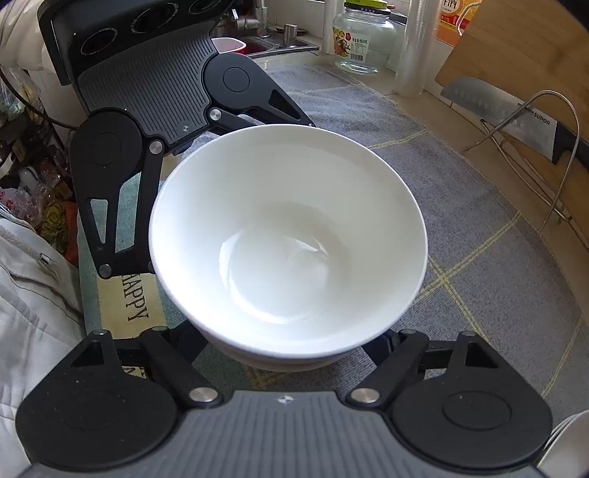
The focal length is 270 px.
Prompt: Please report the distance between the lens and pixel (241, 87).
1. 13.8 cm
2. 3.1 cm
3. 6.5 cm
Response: 1. 13.8 cm

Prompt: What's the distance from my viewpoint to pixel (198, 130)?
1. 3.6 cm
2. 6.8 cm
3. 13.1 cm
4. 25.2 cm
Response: 3. 13.1 cm

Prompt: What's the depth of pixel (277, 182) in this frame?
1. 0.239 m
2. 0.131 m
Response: 2. 0.131 m

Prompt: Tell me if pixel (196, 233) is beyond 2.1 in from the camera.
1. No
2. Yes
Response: 2. Yes

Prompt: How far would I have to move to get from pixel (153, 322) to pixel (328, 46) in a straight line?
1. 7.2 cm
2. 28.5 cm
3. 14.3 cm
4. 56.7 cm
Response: 4. 56.7 cm

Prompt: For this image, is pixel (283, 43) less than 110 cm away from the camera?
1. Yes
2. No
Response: 1. Yes

